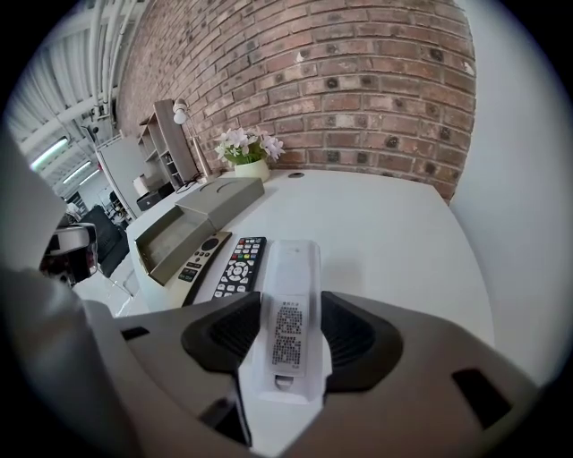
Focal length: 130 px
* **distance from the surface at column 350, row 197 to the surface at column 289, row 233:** 18.6 cm
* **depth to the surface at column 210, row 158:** 71.3 cm
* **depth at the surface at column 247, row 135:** 36.1 cm
